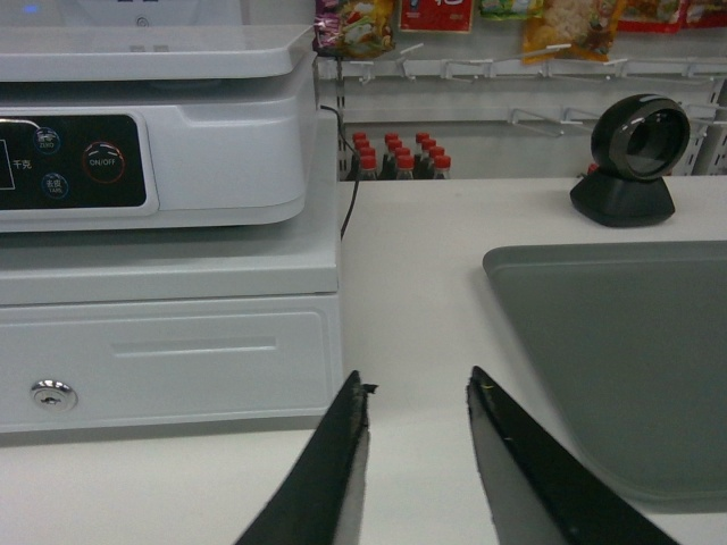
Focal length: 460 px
Q: Advance the TCP 300 millimetres along its approach direction: would it remain short of the white machine at (144, 122)? (Y/N)
A: N
Q: How far is the white machine at (144, 122) laterally from where the fingertips are? A rough figure will do.
A: About 100 millimetres to the left, I think.
Q: Homework: in the wrist camera image, how far above or below the gripper axis is the white machine at (144, 122)? A rough figure will do.
A: Shift 31 millimetres up to line up.
